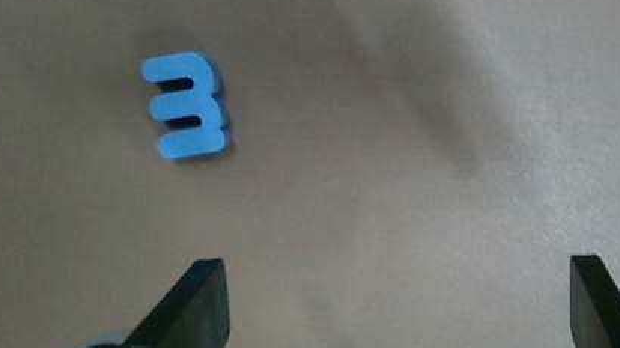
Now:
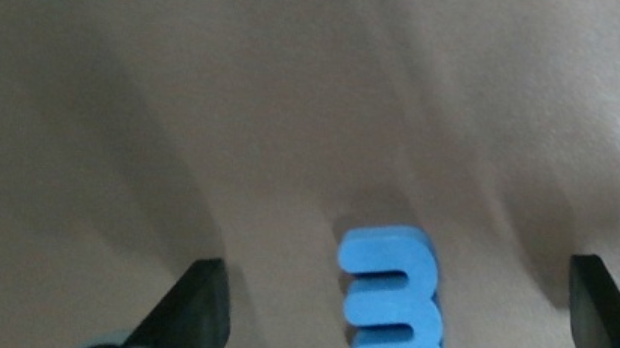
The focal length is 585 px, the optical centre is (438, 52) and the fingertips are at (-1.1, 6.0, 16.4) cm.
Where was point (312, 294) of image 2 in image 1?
[130, 103]
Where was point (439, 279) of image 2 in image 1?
[220, 84]
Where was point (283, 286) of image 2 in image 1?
[108, 100]
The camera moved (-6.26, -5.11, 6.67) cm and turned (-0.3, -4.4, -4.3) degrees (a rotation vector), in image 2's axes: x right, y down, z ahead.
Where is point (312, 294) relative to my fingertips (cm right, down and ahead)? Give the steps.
Same point in image 1: (130, 103)
Lens distortion: small
Corrected for the turn = (130, 103) rotated by (0.3, 4.4, 4.3) degrees = (183, 77)
Parallax in y = 77 - 294 = -217 px
Pixels from centre = 77 - 52 = 25 px
Depth = (focal length × move down - pixels from centre × move ahead) / parallax = (585 × (-5.11) - 25 × 6.67) / (-217) = (-2989.35 - 166.75) / (-217) = -3156.1 / (-217) = 14.5 cm
Right of the camera = (x - centre x) × depth / focal length = (312 - 438) × 14.5 / 585 = -3.1 cm
Down from the camera = (y - centre y) × depth / focal length = (294 - 52) × 14.5 / 585 = 6.0 cm
Offset = (right, down, depth) - fingertips = (-3.1, 6.0, 14.5) - (-1.1, 6.0, 16.4) = (-2.0, 0.0, -1.9) cm
Would the fingertips close on that exact spot? maybe
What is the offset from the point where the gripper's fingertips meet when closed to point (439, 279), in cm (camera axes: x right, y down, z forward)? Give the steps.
Same point in image 1: (220, 84)
Lens distortion: small
Corrected for the turn = (220, 84) rotated by (0.3, 4.4, 4.3) degrees = (268, 66)
Parallax in y = 66 - 279 = -213 px
Pixels from centre = 66 - 52 = 14 px
Depth = (focal length × move down - pixels from centre × move ahead) / parallax = (585 × (-5.11) - 14 × 6.67) / (-213) = (-2989.35 - 93.38) / (-213) = -3082.73 / (-213) = 14.5 cm
Right of the camera = (x - centre x) × depth / focal length = (439 - 438) × 14.5 / 585 = 0.0 cm
Down from the camera = (y - centre y) × depth / focal length = (279 - 52) × 14.5 / 585 = 5.6 cm
Offset = (right, down, depth) - fingertips = (0.0, 5.6, 14.5) - (-1.1, 6.0, 16.4) = (1.1, -0.4, -1.9) cm
Would the fingertips close on that exact spot? yes
